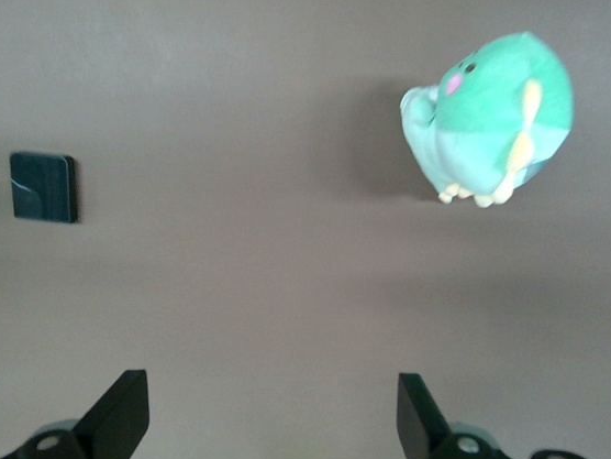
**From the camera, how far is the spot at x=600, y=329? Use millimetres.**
approx. 544 mm

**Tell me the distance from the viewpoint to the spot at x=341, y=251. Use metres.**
approx. 0.53 m

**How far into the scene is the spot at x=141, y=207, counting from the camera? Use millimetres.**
approx. 531 mm

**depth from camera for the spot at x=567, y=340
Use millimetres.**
approx. 550 mm

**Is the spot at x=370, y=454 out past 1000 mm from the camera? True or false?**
false

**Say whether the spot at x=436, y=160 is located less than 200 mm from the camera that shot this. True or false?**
false

